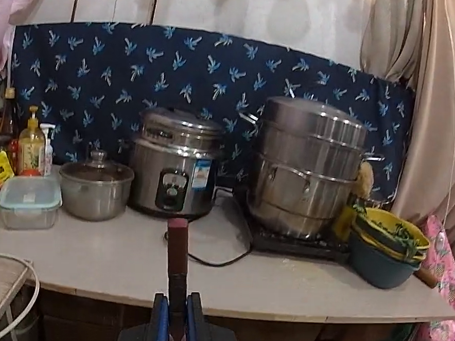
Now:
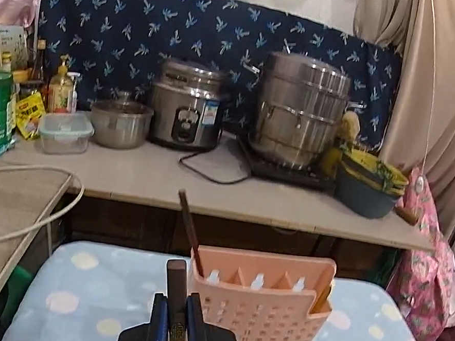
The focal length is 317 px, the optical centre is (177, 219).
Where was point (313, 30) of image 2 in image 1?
[318, 66]
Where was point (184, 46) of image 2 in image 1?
[171, 91]
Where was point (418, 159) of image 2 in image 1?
[434, 206]
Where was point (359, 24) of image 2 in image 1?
[366, 57]
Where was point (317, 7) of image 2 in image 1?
[320, 40]
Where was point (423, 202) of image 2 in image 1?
[442, 257]
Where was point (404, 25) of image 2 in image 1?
[415, 56]
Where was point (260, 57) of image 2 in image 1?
[259, 102]
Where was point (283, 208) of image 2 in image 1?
[289, 294]
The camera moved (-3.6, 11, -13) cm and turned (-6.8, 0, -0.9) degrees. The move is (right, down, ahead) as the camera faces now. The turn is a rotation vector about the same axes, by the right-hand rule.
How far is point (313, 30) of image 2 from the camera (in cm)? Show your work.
Match in image 1: (318, 66)
Lens distortion: too large to triangulate
Depth ≈ 95.0 cm
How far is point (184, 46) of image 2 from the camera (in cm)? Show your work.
Match in image 1: (171, 91)
Lens distortion: too large to triangulate
Depth ≈ 101.5 cm
